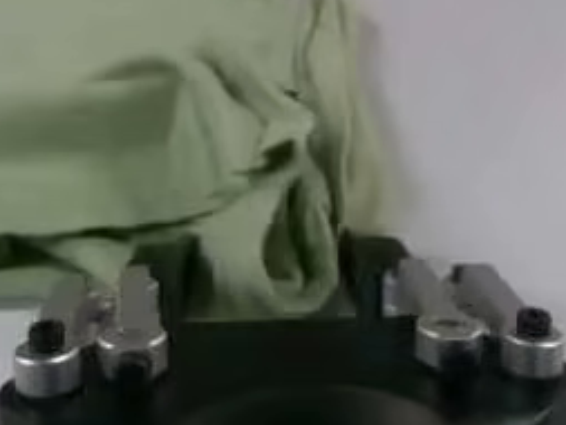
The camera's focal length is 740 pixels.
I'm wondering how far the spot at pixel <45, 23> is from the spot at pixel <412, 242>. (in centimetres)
22.7 cm
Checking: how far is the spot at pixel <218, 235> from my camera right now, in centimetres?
24.6 cm
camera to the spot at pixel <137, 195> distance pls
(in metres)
0.246 m
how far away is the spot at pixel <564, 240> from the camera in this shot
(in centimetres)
24.7 cm
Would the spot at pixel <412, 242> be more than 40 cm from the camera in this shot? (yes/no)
No
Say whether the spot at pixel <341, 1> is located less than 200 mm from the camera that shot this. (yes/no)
No
